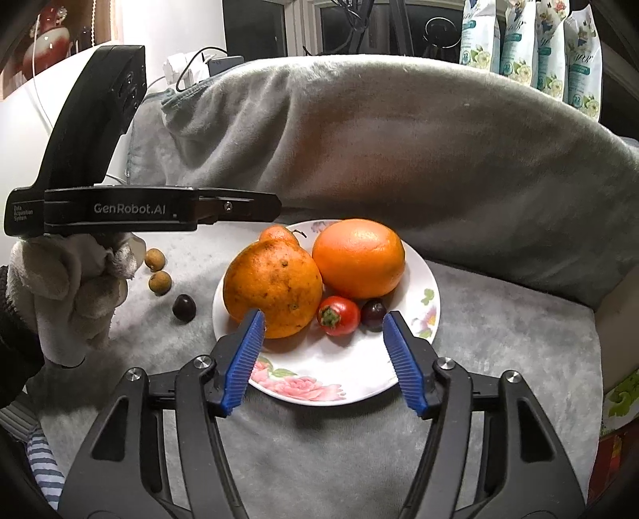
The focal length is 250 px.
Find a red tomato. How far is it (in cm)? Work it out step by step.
Location: (338, 314)
Edge pixels: (317, 315), (360, 315)
Apparent size = 360 - 317 = 43 px
Actual size ≈ 3.0 cm
Depth = focal length · actual size / apparent size = 250 · 3.0 / 43 = 17.4 cm
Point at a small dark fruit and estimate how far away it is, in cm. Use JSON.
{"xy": [185, 309], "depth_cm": 19.8}
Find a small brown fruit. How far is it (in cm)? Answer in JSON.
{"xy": [160, 282], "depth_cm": 22.1}
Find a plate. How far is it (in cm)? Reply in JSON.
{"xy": [307, 368], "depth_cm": 16.0}
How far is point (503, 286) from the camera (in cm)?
20.4
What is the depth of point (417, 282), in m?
0.193
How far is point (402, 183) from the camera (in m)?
0.209
